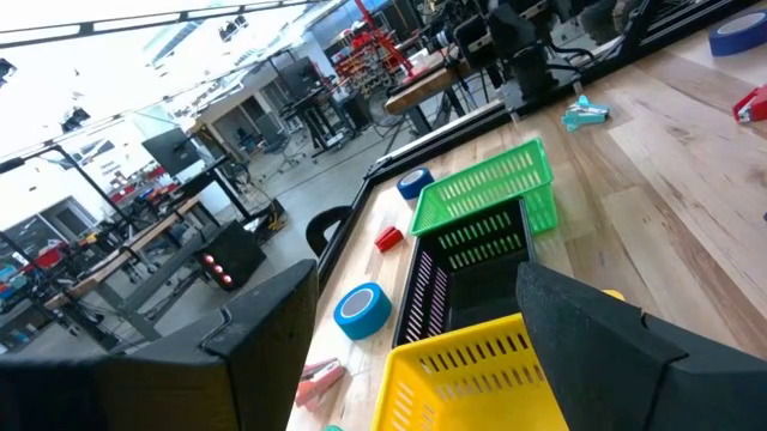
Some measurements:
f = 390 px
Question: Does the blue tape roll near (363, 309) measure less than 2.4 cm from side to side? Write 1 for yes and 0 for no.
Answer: 0

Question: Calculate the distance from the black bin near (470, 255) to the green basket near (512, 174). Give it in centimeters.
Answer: 12.5

